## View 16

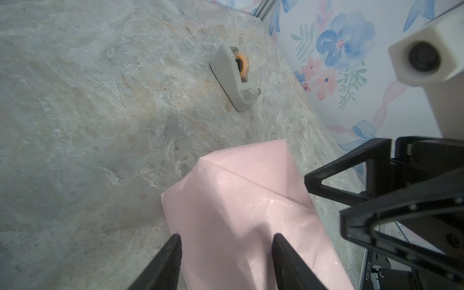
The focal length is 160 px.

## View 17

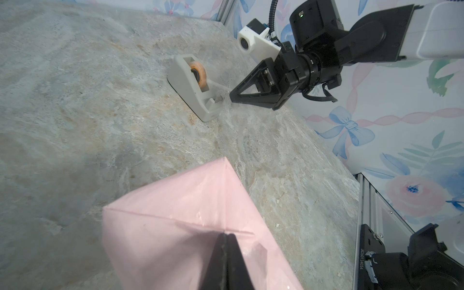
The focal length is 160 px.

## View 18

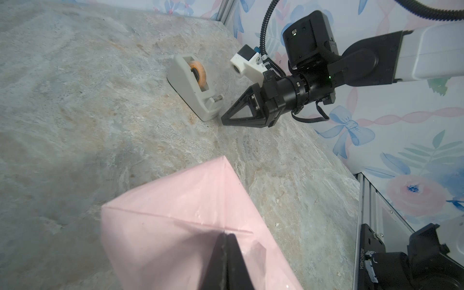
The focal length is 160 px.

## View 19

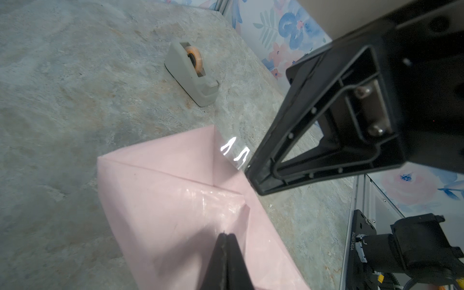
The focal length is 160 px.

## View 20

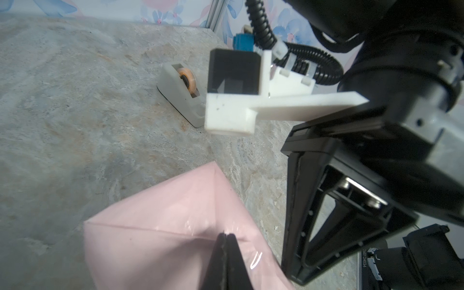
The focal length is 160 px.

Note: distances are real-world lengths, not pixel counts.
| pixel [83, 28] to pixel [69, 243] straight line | 36 centimeters. |
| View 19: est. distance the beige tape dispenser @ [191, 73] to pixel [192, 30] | 22 centimeters. |
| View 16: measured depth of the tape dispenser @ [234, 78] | 31 centimeters. |
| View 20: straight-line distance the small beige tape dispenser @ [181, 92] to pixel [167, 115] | 5 centimeters. |
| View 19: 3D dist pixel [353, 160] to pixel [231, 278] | 8 centimeters. |
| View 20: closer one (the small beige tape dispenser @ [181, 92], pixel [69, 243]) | Pixel [69, 243]. |
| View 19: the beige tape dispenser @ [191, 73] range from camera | 30 centimeters. |
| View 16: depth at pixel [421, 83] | 12 centimeters. |
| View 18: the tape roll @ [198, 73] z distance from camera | 30 centimeters. |
